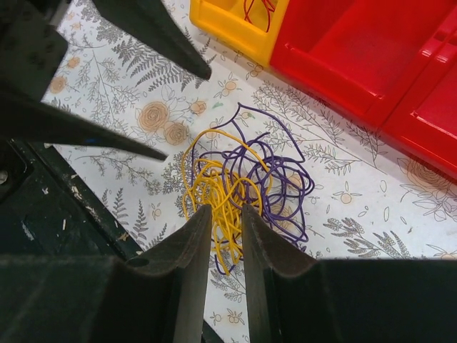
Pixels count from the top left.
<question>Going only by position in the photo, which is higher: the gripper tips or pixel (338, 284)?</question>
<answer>In the photo, the gripper tips appear higher than pixel (338, 284).</answer>
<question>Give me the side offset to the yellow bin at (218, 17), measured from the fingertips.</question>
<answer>Maybe 1.1 cm left.</answer>
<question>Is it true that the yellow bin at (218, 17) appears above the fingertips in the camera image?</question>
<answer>Yes.</answer>
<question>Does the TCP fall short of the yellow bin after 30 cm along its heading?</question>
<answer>No</answer>
